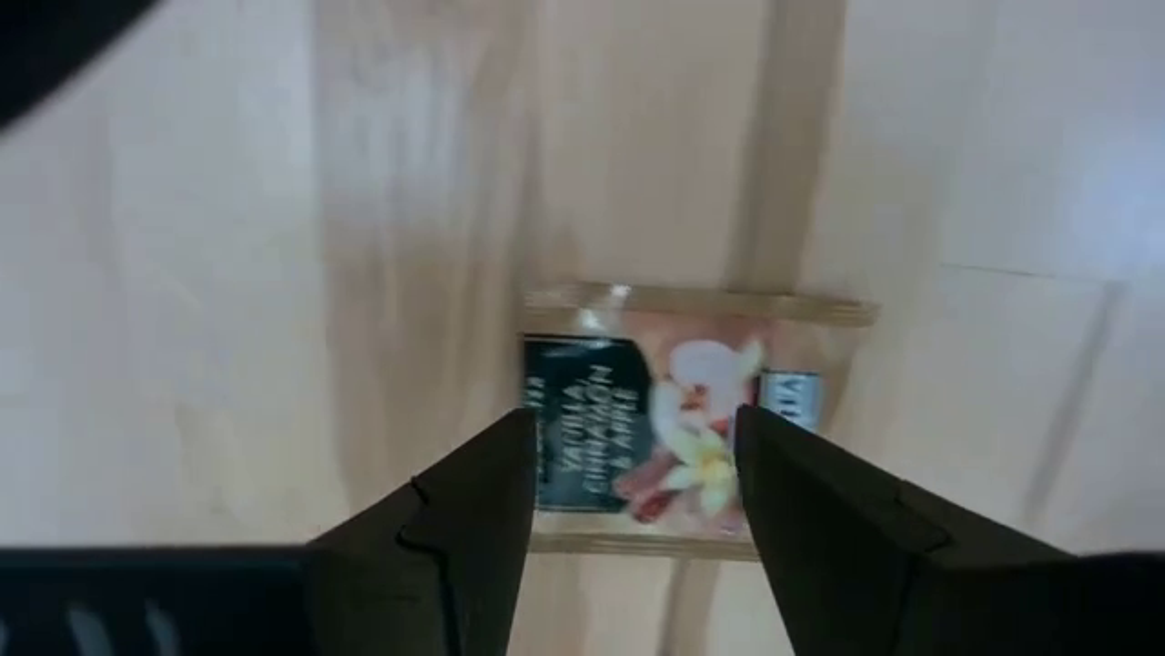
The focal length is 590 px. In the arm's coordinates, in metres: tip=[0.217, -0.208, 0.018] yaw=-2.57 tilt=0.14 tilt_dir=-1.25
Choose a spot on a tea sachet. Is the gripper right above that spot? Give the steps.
Tea sachet: pixel (670, 438)
Going straight down, the gripper lands at: (626, 390)
Gap right in the picture ≈ 0.011 m
Gap up in the picture ≈ -0.012 m
Picture right, in the arm's axes = (cos(yaw), sin(yaw)) = (cos(-2.57), sin(-2.57)) = (-0.841, -0.541)
Picture up, in the arm's axes = (-sin(yaw), cos(yaw)) = (0.541, -0.841)
Move = gap right · picture right + gap up · picture up = 0.011 · (-0.841, -0.541) + (-0.012) · (0.541, -0.841) = (-0.016, 0.004) m
Goal = tip + move = (0.217, -0.208) + (-0.016, 0.004) = (0.201, -0.204) m
Distance to move = √((-0.016)² + 0.004²) = 0.016 m
Lined up (within 0.02 m)? 0.016 < 0.02, so yes
